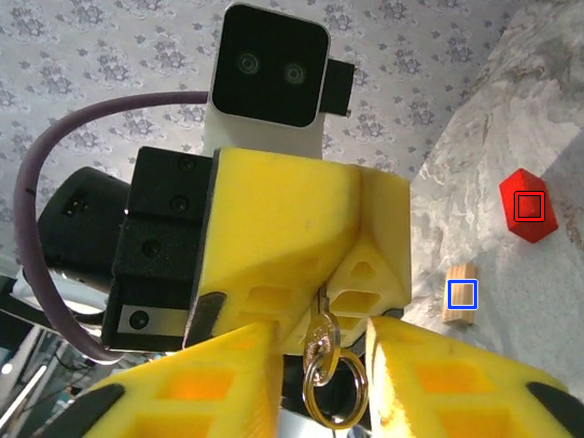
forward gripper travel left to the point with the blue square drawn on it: 25 centimeters
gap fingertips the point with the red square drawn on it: 32 centimeters
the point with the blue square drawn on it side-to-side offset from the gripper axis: 14 centimeters right
